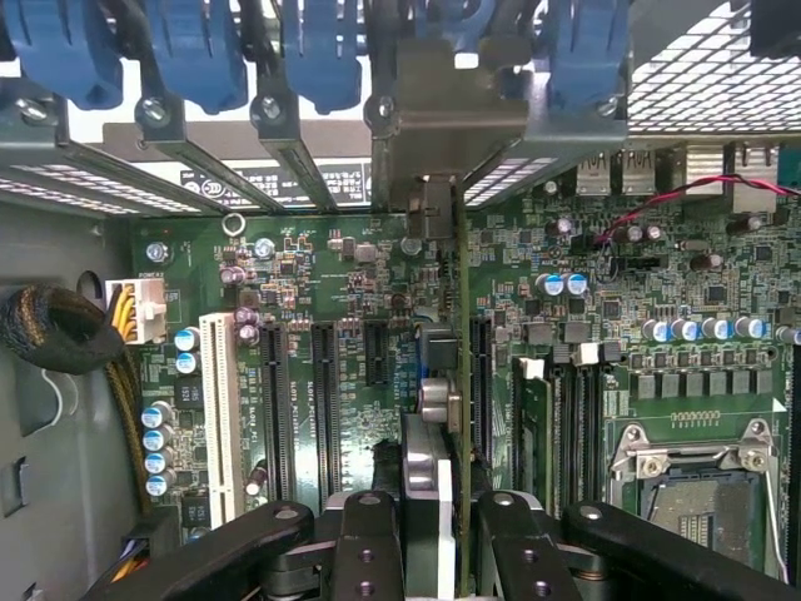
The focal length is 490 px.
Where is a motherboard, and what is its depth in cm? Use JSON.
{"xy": [632, 359], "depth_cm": 20.6}
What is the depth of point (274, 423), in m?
0.198
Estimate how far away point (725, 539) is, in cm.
21.2
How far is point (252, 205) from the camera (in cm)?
18.2
